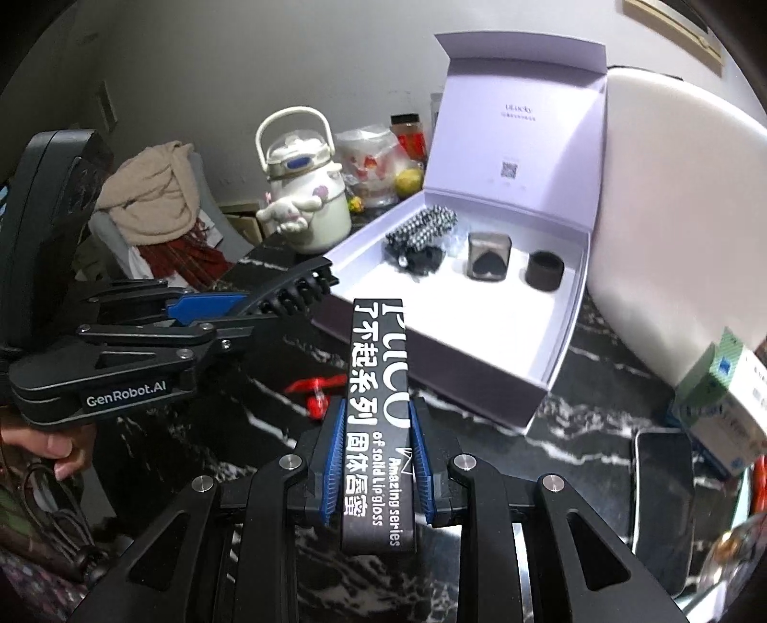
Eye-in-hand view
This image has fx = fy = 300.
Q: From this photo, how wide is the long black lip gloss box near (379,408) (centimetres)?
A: 2.3
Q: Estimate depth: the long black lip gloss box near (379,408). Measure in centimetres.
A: 10.9
